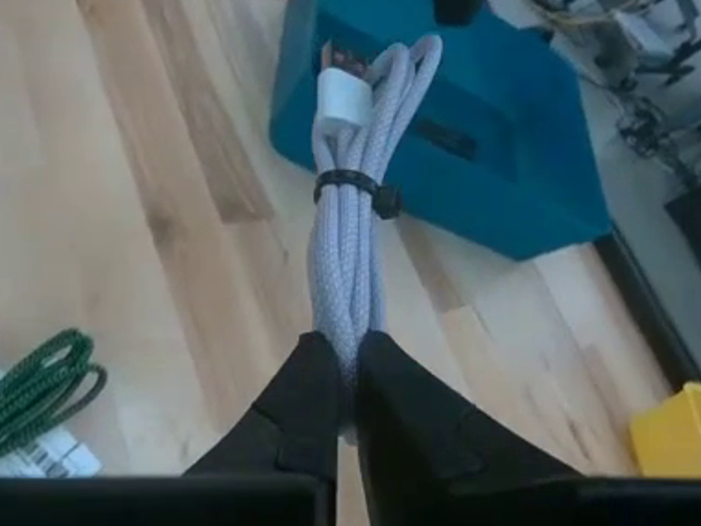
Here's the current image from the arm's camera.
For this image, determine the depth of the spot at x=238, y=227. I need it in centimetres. I'd estimate 34.4 centimetres.
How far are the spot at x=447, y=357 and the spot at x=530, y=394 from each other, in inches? It's about 2.9 inches.
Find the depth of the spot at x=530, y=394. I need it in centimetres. It's roughly 42.6 centimetres from the lens.
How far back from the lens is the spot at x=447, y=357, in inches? 15.6 inches or so.
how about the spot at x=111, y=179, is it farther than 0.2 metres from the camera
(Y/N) Y
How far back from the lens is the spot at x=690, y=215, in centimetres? Around 266.9 centimetres.
